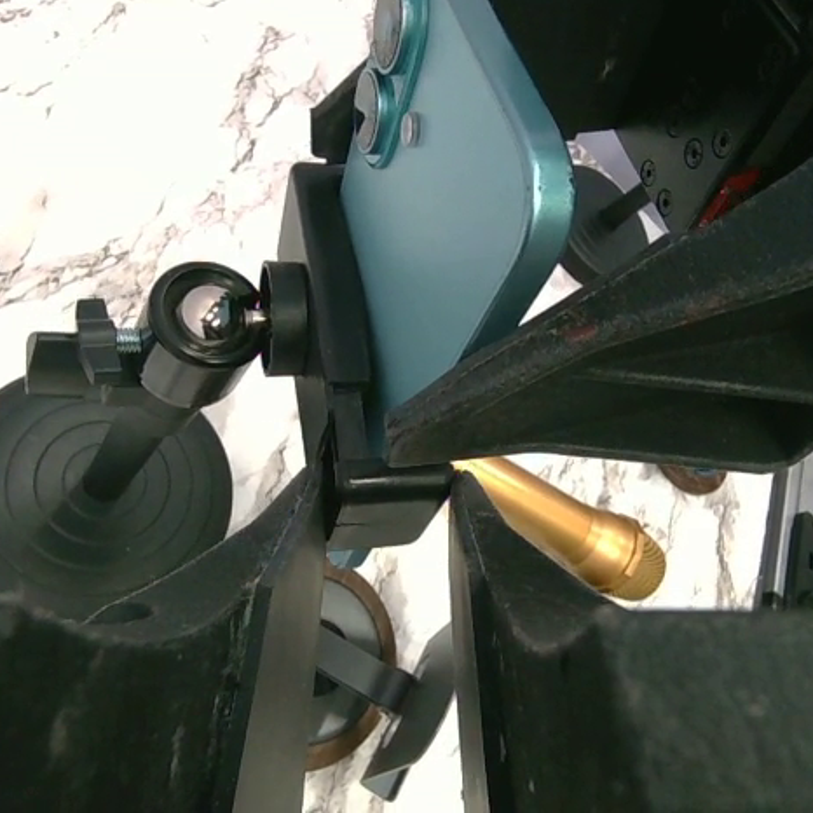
To measure how far the gold cylinder at pixel column 601, row 546 is from the gripper, holding the tape's zero end at the gold cylinder at pixel column 601, row 546, which way would the tape run as seen from the camera, right or left? Answer: Left.
Suppose the big phone at pixel column 457, row 171 stays put and the gold cylinder at pixel column 601, row 546 gets nudged toward it. Seen from the camera, does the gold cylinder at pixel column 601, row 546 slide left or right? Answer: Left.
If a portrait-mode effect kept the foreground crisp and blurred the background, which of the gold cylinder at pixel column 601, row 546 or the big phone at pixel column 457, row 171 would end up sharper? Answer: The big phone.
With only the camera's flash as light, would the big phone at pixel column 457, row 171 receive less flash light than the gold cylinder at pixel column 601, row 546? Answer: No.
